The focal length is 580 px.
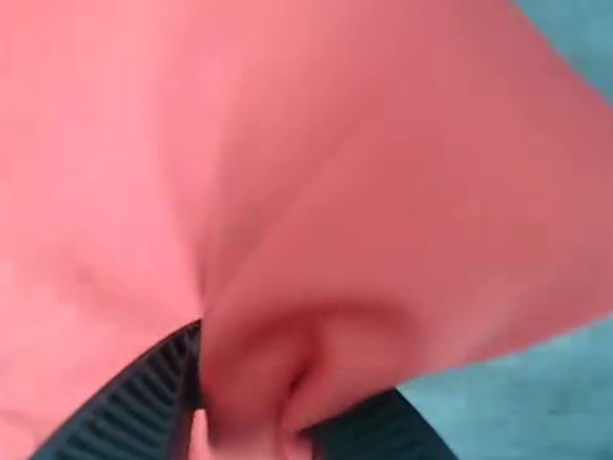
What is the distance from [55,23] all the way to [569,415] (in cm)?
18.5

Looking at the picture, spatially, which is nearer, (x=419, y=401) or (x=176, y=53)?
(x=176, y=53)

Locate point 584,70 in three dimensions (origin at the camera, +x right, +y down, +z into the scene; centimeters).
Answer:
(6.3, -3.6, 13.5)

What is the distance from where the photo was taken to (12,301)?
160mm

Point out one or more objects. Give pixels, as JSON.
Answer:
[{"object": "red shirt", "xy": [294, 166]}]

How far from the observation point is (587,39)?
133mm

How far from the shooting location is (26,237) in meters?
0.149

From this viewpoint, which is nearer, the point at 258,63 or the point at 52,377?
the point at 258,63

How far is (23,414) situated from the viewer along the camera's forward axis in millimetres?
178

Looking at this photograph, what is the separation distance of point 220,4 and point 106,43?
0.026m

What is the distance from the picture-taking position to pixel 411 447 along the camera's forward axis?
93 mm

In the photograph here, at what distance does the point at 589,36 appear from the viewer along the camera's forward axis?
133mm

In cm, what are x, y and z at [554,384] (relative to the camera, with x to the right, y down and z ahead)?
(7.8, 4.9, 18.3)

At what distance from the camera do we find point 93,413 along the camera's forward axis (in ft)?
0.312

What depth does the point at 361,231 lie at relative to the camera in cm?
14.0

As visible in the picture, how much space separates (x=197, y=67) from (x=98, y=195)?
0.135 ft

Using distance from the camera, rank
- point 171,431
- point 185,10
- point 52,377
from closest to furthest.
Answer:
point 171,431 → point 185,10 → point 52,377

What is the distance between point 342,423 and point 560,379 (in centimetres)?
11.1
